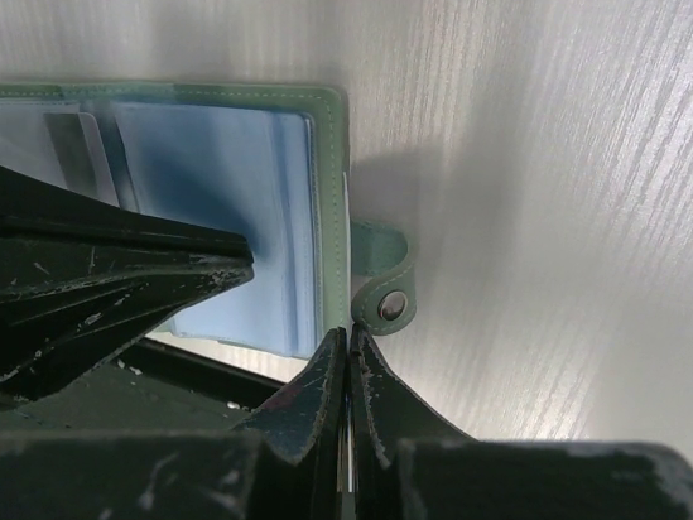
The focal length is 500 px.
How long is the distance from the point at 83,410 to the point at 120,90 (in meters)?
0.187

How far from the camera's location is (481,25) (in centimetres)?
12.8

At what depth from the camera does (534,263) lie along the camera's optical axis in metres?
0.150

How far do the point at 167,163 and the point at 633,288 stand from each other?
0.507ft

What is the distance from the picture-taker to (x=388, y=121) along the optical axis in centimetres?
14.7

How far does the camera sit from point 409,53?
137 millimetres

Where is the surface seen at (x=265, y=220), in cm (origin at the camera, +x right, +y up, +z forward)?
(-2.7, 1.3, 16.7)

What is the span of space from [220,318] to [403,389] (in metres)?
0.115

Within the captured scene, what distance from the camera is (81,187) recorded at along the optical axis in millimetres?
190

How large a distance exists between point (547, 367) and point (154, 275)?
130mm

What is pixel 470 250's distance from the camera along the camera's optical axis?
15.6 cm

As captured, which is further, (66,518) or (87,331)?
(87,331)

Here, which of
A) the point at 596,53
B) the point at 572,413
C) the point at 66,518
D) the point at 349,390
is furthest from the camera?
the point at 572,413

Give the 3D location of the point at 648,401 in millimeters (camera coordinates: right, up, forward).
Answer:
(99, -47, 157)

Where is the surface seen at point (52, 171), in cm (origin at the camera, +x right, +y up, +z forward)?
(-11.2, 3.4, 19.1)

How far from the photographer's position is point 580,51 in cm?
12.2

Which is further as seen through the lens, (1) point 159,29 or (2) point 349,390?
(1) point 159,29

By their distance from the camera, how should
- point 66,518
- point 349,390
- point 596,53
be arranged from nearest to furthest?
point 66,518
point 349,390
point 596,53

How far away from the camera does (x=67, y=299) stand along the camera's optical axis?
141 millimetres

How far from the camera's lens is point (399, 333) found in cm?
18.0

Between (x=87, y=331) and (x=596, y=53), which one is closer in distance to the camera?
(x=596, y=53)

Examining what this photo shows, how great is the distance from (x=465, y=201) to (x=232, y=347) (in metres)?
0.120

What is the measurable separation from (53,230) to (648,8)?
0.154m
